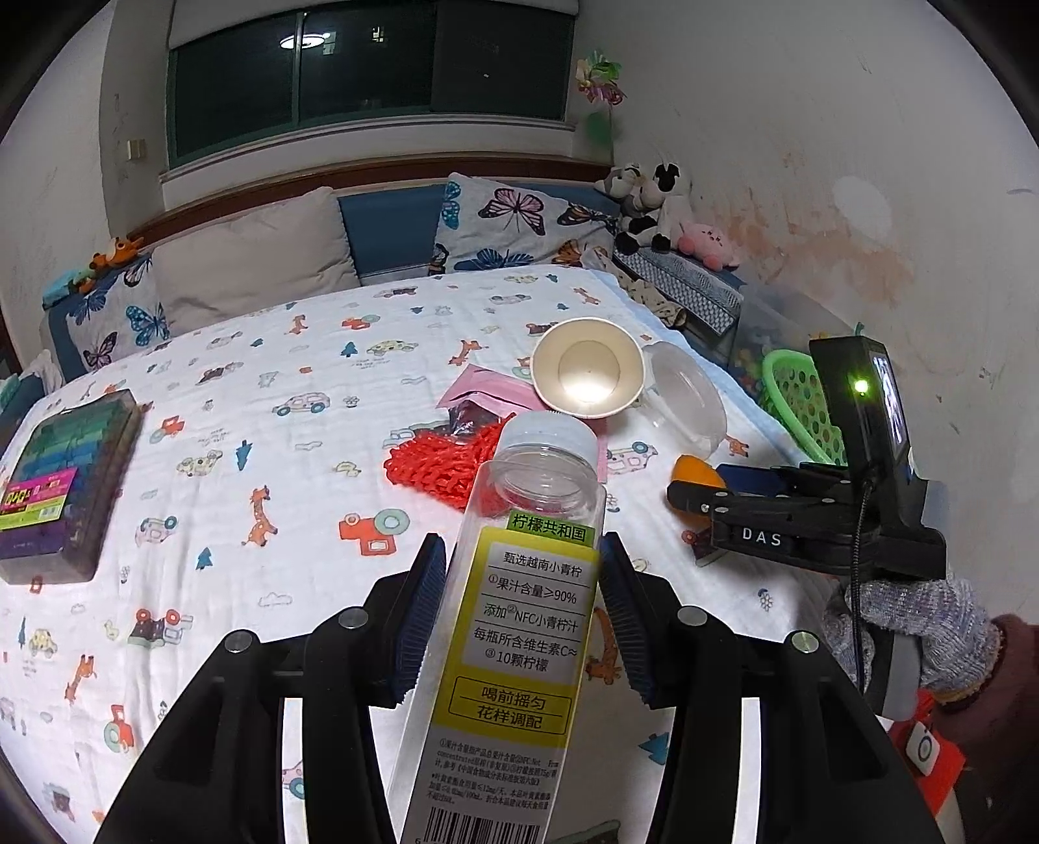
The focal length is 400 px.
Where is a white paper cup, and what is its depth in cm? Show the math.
Location: (586, 364)
Edge pixels: (530, 368), (644, 368)
Apparent size = 644 - 530 = 114 px
True size: about 7.5 cm
Depth = focal length * true size / apparent size = 400 * 7.5 / 114 = 26.3 cm
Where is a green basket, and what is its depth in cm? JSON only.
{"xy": [795, 382], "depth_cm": 44.5}
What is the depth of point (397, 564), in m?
0.214
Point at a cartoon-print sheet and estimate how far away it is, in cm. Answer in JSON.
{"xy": [258, 511], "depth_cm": 22.8}
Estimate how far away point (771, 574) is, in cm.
21.9
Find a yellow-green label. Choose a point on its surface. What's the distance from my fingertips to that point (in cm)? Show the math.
Where the fingertips would meet: pixel (517, 546), depth: about 13.1 cm
Yellow-green label: pixel (525, 522), depth: about 10.9 cm
Forward = object depth - fingertip depth = 10.9 - 13.1 = -2.2 cm
Right of the fingertips: about 0.2 cm
Down from the fingertips: about -1.2 cm
Distance = sqrt(forward^2 + right^2 + down^2) = sqrt((-2.2)^2 + 0.2^2 + (-1.2)^2) = 2.5 cm
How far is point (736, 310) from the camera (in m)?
0.918
